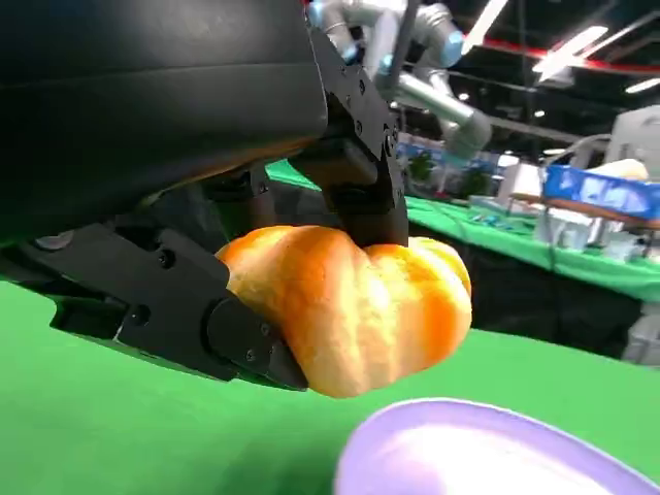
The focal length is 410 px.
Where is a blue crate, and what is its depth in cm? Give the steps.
Position in the image: (633, 198)
Edges: (601, 206), (606, 176)
Size in the image = √((606 - 601)² + (206 - 176)²) = 30 px
Physical size ≈ 6.3 cm
Distance from the camera = focal length × physical size / size in the image = 410 × 6.3 / 30 = 86.1 cm
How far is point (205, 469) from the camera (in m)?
0.201
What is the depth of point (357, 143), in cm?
11.9
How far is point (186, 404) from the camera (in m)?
0.249
